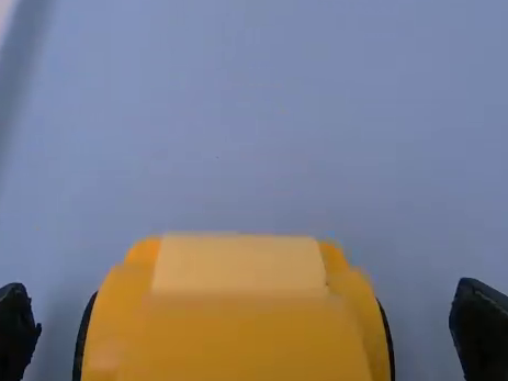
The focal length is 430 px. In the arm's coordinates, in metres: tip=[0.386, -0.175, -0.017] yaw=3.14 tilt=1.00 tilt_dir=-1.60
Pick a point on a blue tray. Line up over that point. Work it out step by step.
Blue tray: at (271, 77)
Spot straight below the gripper: (240, 320)
Offset right in the image ~ 0.012 m
Offset up in the image ~ 0.079 m
Image right, in the arm's axes = (cos(yaw), sin(yaw)) = (cos(3.14), sin(3.14)) = (-1.000, 0.002)
Image up, in the arm's axes = (-sin(yaw), cos(yaw)) = (-0.002, -1.000)
Move = offset right * image right + offset up * image up = 0.012 * (-1.000, 0.002) + 0.079 * (-0.002, -1.000) = (-0.012, -0.079) m
New position = tip + move = (0.386, -0.175) + (-0.012, -0.079) = (0.374, -0.254) m
Length of the move = sqrt((-0.012)**2 + (-0.079)**2) = 0.080 m
Lined up to begin with (within 0.02 m)? 0.080 >= 0.02, so no
